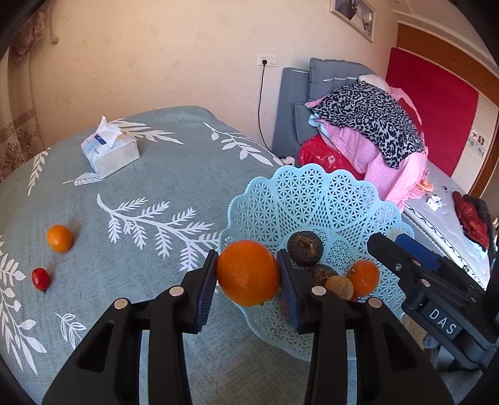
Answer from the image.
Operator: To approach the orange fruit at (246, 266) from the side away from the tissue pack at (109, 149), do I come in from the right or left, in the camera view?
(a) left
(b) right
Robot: (b)
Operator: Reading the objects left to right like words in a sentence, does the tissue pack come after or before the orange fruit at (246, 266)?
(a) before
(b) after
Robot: (a)
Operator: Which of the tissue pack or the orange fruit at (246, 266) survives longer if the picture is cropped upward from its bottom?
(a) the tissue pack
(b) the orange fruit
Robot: (a)
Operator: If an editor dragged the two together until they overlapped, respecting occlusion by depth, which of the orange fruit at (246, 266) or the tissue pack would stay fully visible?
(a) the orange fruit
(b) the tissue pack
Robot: (a)
